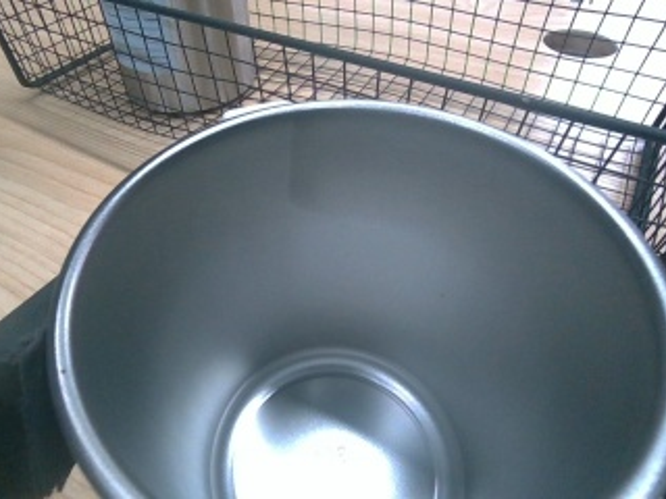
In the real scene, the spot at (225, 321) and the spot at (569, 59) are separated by 334 mm, point to point.
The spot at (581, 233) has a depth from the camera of 83 mm.
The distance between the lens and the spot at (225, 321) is 107 mm.
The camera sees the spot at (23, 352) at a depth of 58 mm.
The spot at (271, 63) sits 328 mm from the camera.
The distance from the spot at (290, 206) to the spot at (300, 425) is 58 mm.
